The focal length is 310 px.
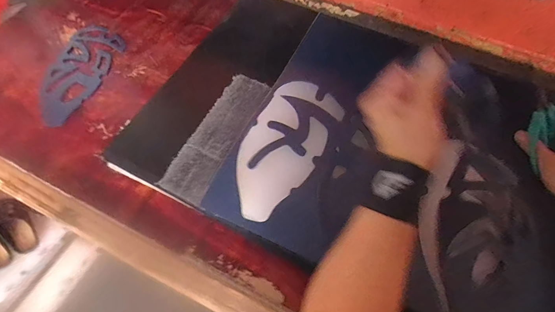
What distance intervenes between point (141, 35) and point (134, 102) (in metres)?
0.163

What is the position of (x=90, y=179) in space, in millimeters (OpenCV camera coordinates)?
(-275, 34, 445)

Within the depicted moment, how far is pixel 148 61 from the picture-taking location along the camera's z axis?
0.568 meters

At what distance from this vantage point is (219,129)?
49.1 cm

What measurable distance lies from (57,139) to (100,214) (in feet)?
0.550

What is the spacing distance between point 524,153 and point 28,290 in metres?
1.393

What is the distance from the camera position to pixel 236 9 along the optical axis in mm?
588

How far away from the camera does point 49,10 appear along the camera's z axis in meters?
0.617

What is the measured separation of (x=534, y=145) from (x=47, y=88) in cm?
75.0

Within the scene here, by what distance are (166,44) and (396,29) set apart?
1.333 ft

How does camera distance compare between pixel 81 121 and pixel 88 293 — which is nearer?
pixel 81 121

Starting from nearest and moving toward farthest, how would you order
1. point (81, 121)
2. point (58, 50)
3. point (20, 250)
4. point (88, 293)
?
point (81, 121) < point (58, 50) < point (20, 250) < point (88, 293)

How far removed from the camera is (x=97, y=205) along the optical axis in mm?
422

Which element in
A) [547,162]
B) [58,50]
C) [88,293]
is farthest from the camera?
[88,293]

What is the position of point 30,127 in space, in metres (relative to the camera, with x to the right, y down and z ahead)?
(-0.398, -0.045, 0.484)

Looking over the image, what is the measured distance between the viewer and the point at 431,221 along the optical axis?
366 mm

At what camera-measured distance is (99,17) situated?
615 mm

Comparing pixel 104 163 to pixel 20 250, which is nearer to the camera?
pixel 104 163

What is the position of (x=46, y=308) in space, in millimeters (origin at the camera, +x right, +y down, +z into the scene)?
(-853, 560, 1109)

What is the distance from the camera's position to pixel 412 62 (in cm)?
27.0

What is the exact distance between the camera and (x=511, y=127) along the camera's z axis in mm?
435

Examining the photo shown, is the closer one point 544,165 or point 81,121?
point 544,165

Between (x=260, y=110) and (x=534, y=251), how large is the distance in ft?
1.286
